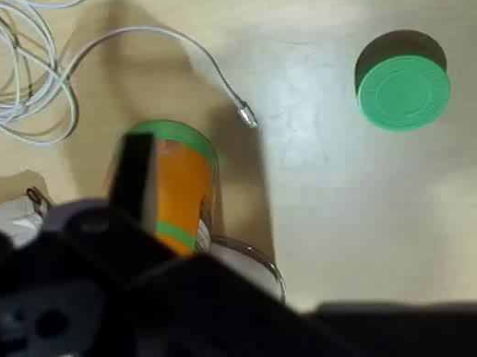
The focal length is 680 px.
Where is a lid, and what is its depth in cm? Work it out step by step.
Pixel: (405, 92)
Edge pixels: (357, 93), (449, 93)
Apparent span = 449 − 357 = 92 px
Physical span ≈ 6.9 cm
Distance = focal length × physical span ÷ apparent span = 680 × 6.9 ÷ 92 = 51.0 cm
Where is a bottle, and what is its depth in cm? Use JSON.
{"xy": [184, 184], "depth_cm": 50.3}
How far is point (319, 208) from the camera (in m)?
0.607
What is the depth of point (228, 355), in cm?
8.0
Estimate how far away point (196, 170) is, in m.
0.527
